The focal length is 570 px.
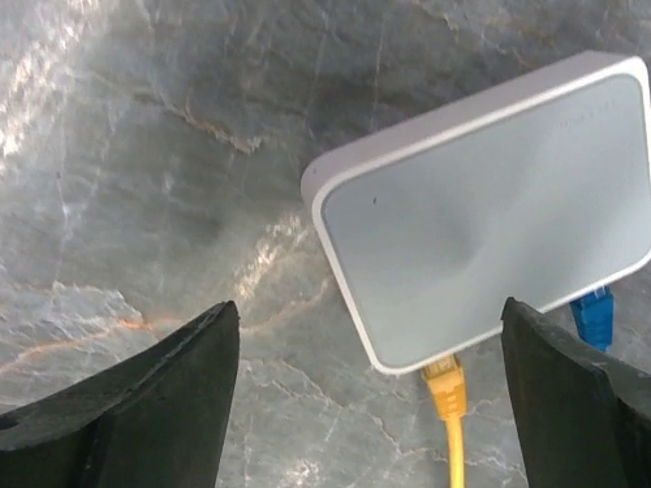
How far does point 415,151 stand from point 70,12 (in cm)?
9.0

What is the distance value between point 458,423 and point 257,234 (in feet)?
0.324

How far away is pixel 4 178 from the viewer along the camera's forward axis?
15.3cm

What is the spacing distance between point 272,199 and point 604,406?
0.114 meters

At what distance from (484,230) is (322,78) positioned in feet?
0.208

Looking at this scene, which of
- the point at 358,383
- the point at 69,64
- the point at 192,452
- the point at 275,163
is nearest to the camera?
the point at 192,452

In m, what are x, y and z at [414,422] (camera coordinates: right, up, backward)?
(0.036, -0.072, -0.223)

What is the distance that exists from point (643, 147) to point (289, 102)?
0.105 metres

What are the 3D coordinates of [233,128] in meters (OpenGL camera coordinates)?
(-0.025, 0.032, -0.159)

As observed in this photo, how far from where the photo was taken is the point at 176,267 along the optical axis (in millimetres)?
173

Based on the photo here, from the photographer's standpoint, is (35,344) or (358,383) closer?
(35,344)

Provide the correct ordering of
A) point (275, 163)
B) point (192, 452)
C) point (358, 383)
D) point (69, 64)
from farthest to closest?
point (358, 383)
point (275, 163)
point (69, 64)
point (192, 452)

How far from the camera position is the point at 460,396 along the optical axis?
0.192m

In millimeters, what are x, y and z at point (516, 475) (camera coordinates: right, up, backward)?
(89, -108, -253)

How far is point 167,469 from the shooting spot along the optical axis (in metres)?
0.098

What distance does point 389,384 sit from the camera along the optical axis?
212 mm

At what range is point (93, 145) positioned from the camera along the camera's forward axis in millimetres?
154

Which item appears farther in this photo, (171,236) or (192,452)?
(171,236)

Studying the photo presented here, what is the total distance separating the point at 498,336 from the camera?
213mm

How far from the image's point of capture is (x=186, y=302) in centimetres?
17.9

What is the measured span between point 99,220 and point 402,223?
0.276 feet

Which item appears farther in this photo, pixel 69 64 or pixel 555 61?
pixel 555 61

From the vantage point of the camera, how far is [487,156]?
0.497 feet
